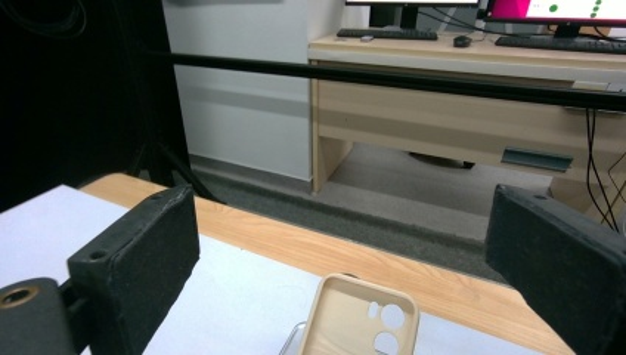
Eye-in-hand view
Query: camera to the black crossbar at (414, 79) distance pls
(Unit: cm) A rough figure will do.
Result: about 92cm
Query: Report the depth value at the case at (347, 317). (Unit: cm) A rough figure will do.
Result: about 25cm
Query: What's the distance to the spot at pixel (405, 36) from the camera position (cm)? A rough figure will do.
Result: about 138cm
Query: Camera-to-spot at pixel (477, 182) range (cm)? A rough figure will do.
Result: about 180cm
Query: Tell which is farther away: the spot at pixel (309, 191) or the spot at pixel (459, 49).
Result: the spot at pixel (309, 191)
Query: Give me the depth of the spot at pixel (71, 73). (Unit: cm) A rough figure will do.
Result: about 126cm
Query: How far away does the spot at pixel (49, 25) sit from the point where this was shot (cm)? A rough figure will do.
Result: about 118cm
